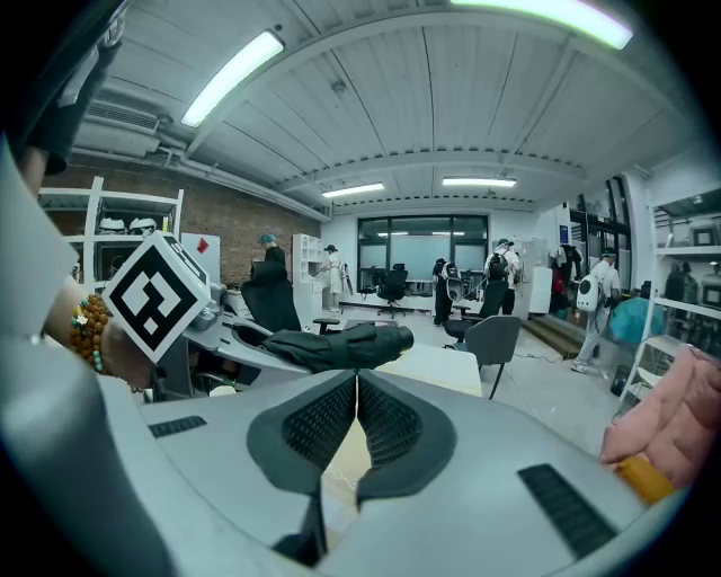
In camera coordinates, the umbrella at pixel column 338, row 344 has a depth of 21.5cm.
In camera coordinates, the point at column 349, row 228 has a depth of 480.2cm.
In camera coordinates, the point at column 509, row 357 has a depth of 102.0cm.
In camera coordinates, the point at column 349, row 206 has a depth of 467.5cm.
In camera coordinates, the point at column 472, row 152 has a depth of 188.7cm.
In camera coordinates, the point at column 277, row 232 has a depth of 369.7cm.
